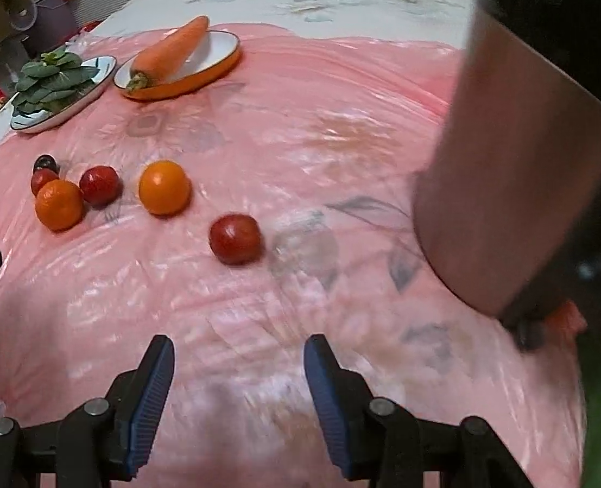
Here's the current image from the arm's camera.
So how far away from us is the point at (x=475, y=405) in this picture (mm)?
~151mm
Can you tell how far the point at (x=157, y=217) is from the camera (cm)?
~23.0cm
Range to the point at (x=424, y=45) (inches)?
~13.6in
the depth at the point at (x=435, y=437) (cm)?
~7.2cm
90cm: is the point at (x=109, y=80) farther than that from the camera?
no
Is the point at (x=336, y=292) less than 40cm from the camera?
yes
